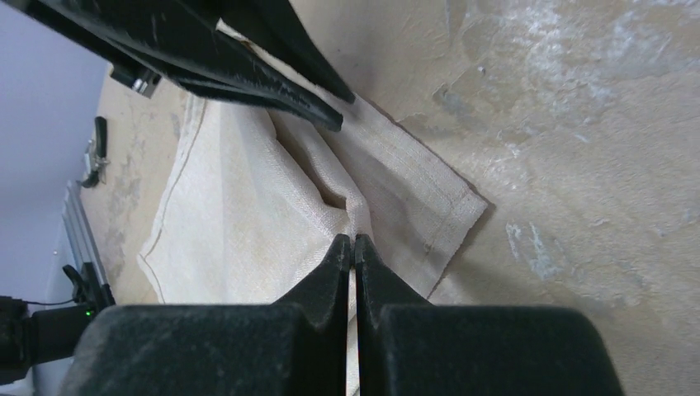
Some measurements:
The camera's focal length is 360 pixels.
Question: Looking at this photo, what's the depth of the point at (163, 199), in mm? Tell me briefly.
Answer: Seen from the camera, the point at (163, 199) lies at a depth of 352 mm.

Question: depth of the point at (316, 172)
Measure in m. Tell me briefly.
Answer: The point at (316, 172) is at a depth of 0.202 m.

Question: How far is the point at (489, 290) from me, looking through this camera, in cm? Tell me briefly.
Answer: The point at (489, 290) lies at roughly 14.5 cm from the camera.

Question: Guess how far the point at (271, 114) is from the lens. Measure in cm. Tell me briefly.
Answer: Along the camera's viewing axis, the point at (271, 114) is 23.1 cm out.

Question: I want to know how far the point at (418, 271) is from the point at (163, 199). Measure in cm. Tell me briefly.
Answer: The point at (418, 271) and the point at (163, 199) are 28.9 cm apart.

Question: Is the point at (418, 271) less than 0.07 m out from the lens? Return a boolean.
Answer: false

